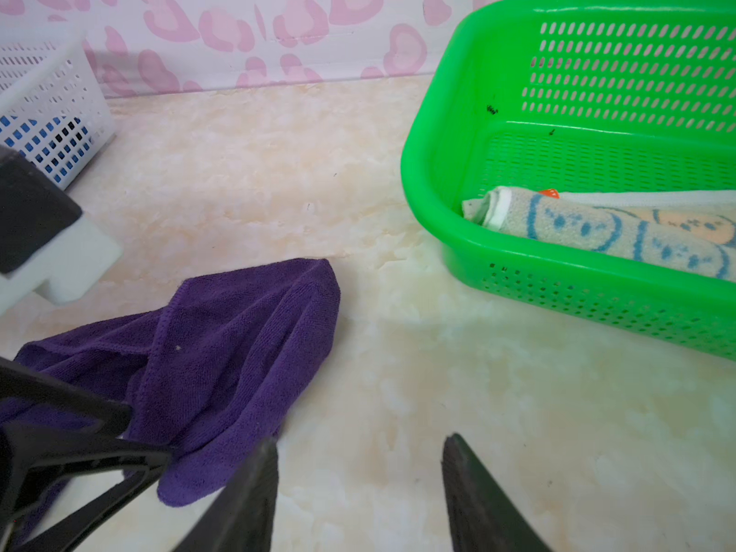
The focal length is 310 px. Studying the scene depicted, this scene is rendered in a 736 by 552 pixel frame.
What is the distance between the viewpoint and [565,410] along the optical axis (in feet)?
0.665

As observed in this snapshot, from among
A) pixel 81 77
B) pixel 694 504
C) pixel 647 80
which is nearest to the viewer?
pixel 694 504

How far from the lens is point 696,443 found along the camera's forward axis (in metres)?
0.188

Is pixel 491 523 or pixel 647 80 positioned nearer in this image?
pixel 491 523

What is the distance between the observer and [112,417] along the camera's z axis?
0.557ft

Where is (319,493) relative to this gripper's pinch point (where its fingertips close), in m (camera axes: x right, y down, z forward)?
(-0.026, 0.077, 0.098)

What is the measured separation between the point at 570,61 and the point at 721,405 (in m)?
0.273

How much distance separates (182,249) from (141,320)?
3.66 inches

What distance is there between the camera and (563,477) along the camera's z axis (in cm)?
18.6

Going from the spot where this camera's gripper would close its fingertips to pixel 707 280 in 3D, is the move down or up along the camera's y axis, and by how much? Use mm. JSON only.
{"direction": "up", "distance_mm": 49}

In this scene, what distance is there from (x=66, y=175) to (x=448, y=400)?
47.1 centimetres

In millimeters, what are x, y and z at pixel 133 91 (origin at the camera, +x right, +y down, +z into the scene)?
(-383, -282, 490)

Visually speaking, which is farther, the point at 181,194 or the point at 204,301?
the point at 181,194

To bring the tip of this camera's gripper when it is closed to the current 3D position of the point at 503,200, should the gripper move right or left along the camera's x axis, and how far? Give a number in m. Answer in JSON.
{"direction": "right", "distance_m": 0.084}

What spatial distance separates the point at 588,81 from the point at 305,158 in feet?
0.925

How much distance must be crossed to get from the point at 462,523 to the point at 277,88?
48.6 centimetres

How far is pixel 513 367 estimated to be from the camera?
0.218 m

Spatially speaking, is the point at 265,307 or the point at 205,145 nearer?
the point at 265,307

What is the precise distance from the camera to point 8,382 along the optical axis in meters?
0.130

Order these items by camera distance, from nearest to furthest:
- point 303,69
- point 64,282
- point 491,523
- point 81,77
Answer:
1. point 491,523
2. point 64,282
3. point 81,77
4. point 303,69

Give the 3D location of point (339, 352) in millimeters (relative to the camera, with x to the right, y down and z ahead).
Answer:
(-22, 55, 235)

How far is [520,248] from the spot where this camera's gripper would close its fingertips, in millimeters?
114

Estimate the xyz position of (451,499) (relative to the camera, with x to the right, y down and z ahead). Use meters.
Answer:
(0.023, 0.057, 0.085)

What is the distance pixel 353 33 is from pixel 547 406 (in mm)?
451

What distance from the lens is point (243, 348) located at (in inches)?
7.90

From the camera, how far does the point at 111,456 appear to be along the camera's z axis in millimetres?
127

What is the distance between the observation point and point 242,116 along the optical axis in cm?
40.2
